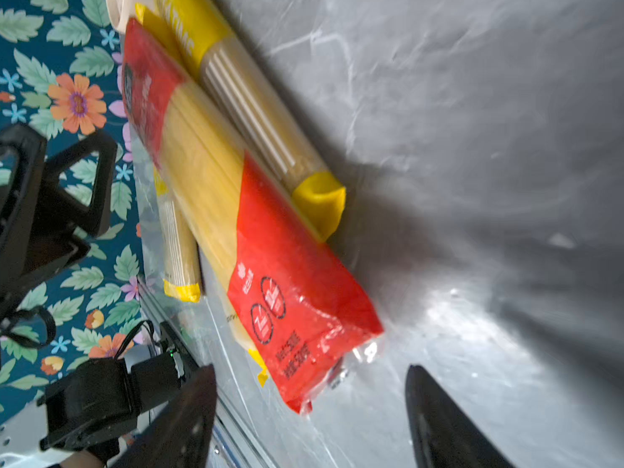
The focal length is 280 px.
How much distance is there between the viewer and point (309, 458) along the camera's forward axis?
0.223 m

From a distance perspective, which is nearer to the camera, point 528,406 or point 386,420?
point 528,406

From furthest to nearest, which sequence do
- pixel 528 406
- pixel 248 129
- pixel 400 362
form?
1. pixel 248 129
2. pixel 400 362
3. pixel 528 406

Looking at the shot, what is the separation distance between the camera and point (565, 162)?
0.088 metres

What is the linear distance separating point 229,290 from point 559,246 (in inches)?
5.81

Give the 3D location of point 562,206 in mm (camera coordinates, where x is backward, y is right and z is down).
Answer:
(-91, 79, -8)

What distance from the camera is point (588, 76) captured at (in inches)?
3.18

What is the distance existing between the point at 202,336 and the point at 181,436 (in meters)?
0.323

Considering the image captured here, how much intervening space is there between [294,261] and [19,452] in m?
0.404

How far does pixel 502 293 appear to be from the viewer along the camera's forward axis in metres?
0.107

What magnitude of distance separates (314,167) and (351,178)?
0.021 meters

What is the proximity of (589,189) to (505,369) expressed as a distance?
0.067m

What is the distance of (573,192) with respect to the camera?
3.46 inches

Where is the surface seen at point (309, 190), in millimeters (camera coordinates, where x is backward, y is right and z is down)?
(-141, -1, -21)

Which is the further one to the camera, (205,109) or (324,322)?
(205,109)

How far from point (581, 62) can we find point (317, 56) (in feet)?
0.380

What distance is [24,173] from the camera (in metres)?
0.143

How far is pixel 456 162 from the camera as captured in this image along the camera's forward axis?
4.38 inches

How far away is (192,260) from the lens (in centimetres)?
33.4

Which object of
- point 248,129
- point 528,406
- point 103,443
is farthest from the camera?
point 248,129

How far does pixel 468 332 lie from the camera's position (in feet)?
0.390

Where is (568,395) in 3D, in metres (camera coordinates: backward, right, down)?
(-0.098, 0.085, 0.050)
